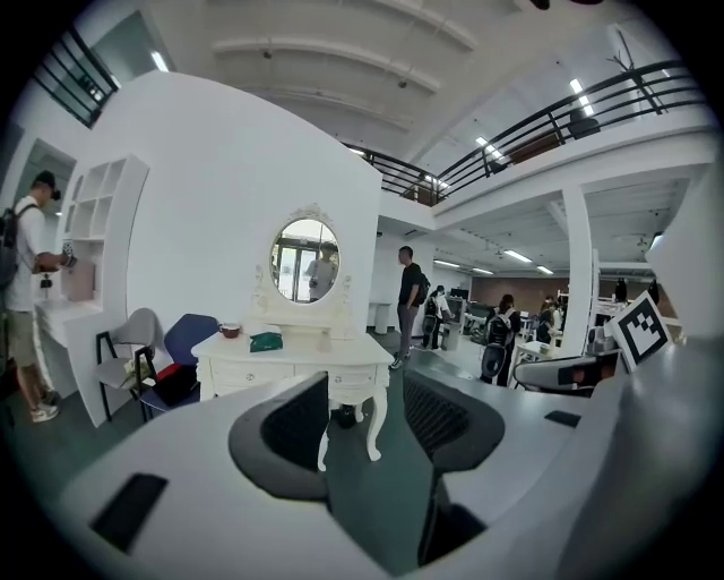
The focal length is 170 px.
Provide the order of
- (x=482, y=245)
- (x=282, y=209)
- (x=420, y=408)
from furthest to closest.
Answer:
(x=482, y=245)
(x=282, y=209)
(x=420, y=408)

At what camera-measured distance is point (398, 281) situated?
418.7 cm

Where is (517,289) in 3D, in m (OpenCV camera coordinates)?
(5.039, 0.010, 4.468)

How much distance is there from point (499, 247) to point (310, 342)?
17.103 ft

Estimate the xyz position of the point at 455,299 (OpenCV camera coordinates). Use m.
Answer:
(2.333, 0.267, 4.020)

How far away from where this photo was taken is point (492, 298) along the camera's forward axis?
188.14 inches

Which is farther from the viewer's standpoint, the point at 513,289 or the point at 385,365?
the point at 513,289

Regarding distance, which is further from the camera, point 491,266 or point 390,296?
point 491,266

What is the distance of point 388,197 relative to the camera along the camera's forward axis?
2830 millimetres

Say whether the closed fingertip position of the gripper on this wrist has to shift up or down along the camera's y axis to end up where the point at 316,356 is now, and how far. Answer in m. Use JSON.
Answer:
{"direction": "down", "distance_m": 0.265}

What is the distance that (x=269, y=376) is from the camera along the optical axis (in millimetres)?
666

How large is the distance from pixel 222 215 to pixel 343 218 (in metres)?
0.816

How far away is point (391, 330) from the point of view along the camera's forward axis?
417.9 centimetres

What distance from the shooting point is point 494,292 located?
4.808 m

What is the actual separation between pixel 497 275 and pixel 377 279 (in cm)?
433.8

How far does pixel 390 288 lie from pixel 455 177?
291.7cm

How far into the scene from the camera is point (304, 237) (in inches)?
41.84

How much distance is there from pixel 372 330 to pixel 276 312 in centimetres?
324.4

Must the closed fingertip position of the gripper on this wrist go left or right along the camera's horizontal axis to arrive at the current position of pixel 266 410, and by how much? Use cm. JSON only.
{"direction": "left", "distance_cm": 4.4}

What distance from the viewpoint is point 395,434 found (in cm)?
111.6

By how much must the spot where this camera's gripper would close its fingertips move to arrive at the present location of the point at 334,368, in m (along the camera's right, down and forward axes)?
(-0.141, 0.312, 0.627)

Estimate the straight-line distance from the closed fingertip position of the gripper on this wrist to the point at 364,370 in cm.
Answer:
75.5

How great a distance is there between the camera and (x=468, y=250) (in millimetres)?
4407

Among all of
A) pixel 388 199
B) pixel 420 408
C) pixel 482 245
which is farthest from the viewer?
pixel 482 245

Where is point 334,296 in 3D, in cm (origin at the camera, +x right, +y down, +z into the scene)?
(-19.2, 4.7, 112.0)

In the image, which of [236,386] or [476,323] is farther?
[476,323]

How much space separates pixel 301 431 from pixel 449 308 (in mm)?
4619
